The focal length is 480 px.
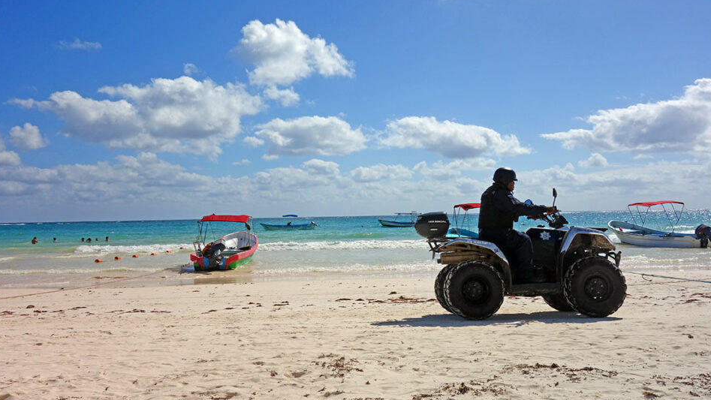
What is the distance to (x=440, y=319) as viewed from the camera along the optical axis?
279 inches

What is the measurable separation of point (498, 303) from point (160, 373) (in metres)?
4.42

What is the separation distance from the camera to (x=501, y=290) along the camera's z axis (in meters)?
6.70

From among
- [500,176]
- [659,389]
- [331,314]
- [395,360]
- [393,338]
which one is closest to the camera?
[659,389]

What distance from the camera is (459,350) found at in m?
4.96

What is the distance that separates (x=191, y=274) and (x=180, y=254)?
10.7m

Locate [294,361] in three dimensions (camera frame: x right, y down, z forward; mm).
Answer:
(-606, 1612, 4793)

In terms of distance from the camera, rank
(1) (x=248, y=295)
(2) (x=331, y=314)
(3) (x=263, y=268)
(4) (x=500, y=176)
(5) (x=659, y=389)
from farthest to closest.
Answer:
(3) (x=263, y=268) → (1) (x=248, y=295) → (2) (x=331, y=314) → (4) (x=500, y=176) → (5) (x=659, y=389)

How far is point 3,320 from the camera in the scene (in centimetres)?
871

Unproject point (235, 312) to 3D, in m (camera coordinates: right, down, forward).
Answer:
(-2.22, 2.09, 8.89)

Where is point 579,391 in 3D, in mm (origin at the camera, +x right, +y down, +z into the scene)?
(1724, 1476, 3704)

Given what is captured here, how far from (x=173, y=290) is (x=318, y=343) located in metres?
9.19

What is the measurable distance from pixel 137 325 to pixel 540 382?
6.21m

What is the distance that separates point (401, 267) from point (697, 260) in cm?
1238

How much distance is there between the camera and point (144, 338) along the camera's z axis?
632 cm

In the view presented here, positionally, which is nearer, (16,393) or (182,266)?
(16,393)

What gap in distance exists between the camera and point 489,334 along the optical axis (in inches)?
224

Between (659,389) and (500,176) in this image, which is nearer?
(659,389)

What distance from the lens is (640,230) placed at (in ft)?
97.3

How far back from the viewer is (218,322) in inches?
302

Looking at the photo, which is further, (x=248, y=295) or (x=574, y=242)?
(x=248, y=295)

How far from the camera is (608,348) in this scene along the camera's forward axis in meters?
4.91

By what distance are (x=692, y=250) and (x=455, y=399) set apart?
2702cm
